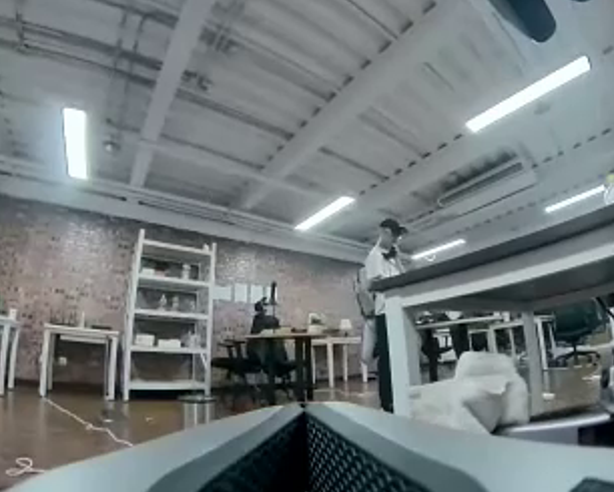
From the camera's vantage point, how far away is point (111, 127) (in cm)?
308.0

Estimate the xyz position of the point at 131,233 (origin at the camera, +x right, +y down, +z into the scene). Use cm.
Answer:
(-251.2, -17.5, 398.1)

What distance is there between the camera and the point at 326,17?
6.971ft

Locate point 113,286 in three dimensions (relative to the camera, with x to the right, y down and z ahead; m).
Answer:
(-2.579, 0.534, 3.618)

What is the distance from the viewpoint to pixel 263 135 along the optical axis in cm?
351.0

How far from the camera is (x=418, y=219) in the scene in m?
5.433

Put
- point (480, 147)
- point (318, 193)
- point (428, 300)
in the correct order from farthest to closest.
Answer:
point (318, 193)
point (480, 147)
point (428, 300)

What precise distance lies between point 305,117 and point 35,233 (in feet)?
12.340

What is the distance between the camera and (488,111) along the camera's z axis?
2352 mm

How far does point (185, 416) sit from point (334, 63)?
308.1cm

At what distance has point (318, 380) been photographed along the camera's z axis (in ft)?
16.244

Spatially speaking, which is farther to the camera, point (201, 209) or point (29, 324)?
point (201, 209)

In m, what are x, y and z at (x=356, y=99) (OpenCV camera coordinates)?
(0.468, -1.396, 2.704)

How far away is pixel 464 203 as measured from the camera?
182.23 inches

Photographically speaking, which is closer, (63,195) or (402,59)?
(402,59)

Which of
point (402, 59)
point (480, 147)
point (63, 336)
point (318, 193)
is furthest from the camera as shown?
point (318, 193)

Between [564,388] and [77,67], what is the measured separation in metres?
5.603

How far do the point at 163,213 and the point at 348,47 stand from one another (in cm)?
339.4

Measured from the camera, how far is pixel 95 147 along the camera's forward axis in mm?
3349

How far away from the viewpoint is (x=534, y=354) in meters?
1.295

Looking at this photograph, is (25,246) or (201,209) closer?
(25,246)

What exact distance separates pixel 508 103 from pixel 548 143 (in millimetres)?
2245

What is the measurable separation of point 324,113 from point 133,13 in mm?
2035
